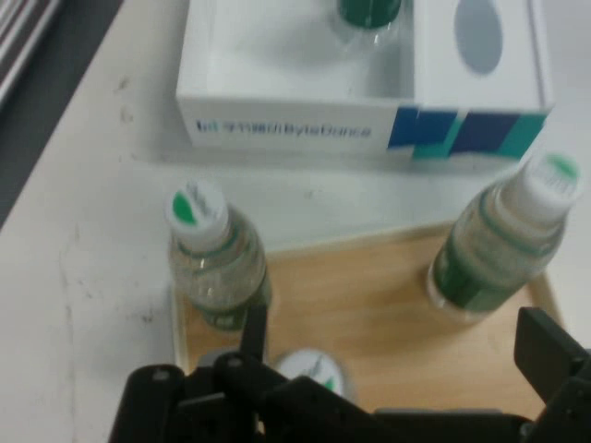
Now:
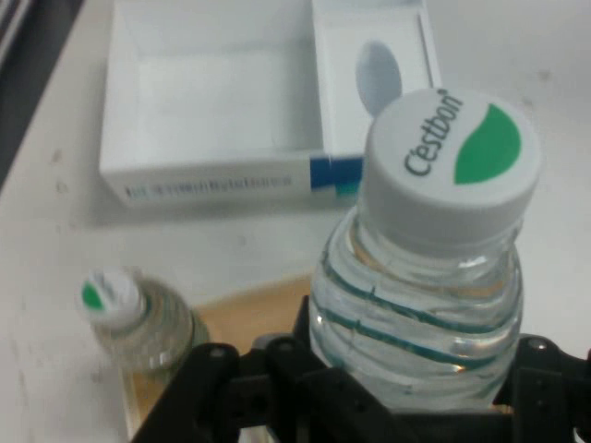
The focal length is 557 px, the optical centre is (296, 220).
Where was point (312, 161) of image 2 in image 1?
[400, 110]
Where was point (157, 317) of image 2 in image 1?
[240, 246]
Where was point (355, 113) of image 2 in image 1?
[451, 64]
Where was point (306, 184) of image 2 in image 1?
[384, 139]
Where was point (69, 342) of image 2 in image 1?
[122, 278]
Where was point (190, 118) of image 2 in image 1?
[264, 61]
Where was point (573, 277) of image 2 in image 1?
out of view
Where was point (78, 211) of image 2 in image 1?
[140, 145]
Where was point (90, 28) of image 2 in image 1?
out of view
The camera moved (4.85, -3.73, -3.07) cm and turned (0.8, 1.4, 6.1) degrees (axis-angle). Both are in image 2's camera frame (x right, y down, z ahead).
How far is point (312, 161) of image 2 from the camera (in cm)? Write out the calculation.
In image 1: (400, 110)
Lens distortion: small
With the camera's turn undone = (400, 110) rotated by (-0.8, -1.4, -6.1) degrees = (374, 109)
Shift in x = 374 - 312 = 62 px
Pixels from centre = 374 - 296 = 78 px
Depth = (focal length * move right - pixels from centre * move ahead) / shift = (557 * 4.85 - 78 * (-3.07)) / 62 = (2701.45 - (-239.46)) / 62 = 2940.91 / 62 = 47.4 cm
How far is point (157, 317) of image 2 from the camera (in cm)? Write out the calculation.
In image 1: (240, 246)
Lens distortion: small
With the camera's turn undone = (240, 246) rotated by (-0.8, -1.4, -6.1) degrees = (230, 260)
Shift in x = 230 - 157 = 73 px
Pixels from centre = 230 - 296 = -66 px
Depth = (focal length * move right - pixels from centre * move ahead) / shift = (557 * 4.85 - (-66) * (-3.07)) / 73 = (2701.45 - 202.62) / 73 = 2498.83 / 73 = 34.2 cm
